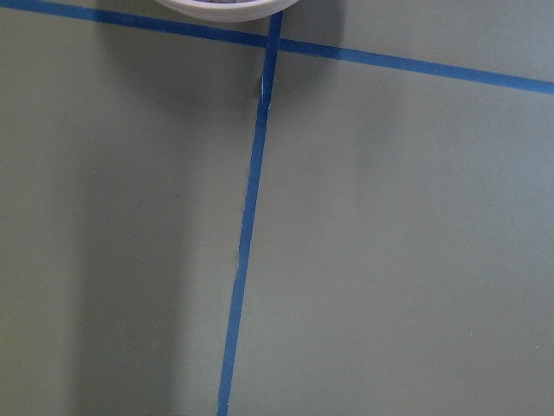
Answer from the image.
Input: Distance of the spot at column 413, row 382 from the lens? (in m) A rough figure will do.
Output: 0.37
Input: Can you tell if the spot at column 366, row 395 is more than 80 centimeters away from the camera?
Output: No
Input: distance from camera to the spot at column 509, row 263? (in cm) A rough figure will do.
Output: 37
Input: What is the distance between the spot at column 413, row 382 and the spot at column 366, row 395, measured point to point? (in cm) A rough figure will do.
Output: 5
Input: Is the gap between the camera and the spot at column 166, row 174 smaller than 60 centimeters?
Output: Yes
